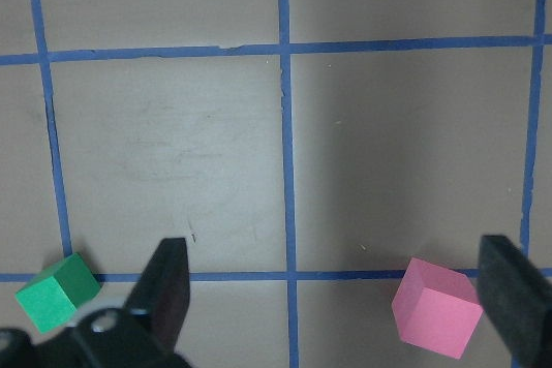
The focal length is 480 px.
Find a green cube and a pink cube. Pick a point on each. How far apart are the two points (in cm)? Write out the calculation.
Green cube: pixel (57, 292), depth ≈ 46.8 cm
Pink cube: pixel (434, 307), depth ≈ 44.4 cm
Difference across the image ≈ 35.9 cm
Depth difference = 46.8 - 44.4 = 2.4 cm
Distance = √(difference across the image² + depth difference²) = √(35.9² + 2.4²) = 36.0 cm
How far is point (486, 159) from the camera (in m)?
0.479
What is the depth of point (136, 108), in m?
0.483
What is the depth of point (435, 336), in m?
0.449
